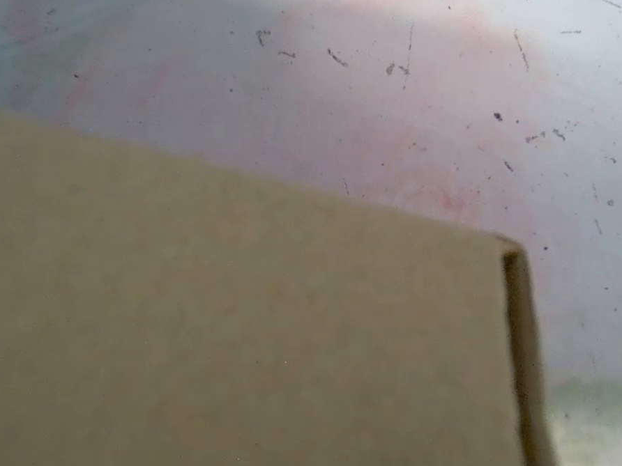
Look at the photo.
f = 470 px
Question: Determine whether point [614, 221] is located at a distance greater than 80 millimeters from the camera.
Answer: yep

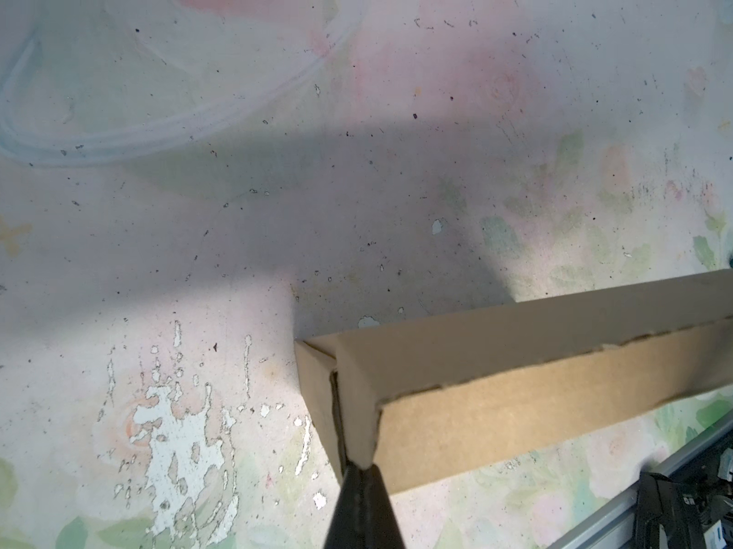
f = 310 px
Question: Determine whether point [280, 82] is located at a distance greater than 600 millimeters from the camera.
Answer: nope

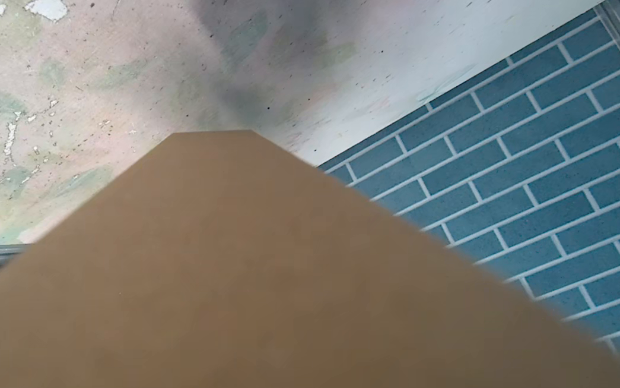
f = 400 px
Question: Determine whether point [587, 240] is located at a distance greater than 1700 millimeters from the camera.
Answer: nope

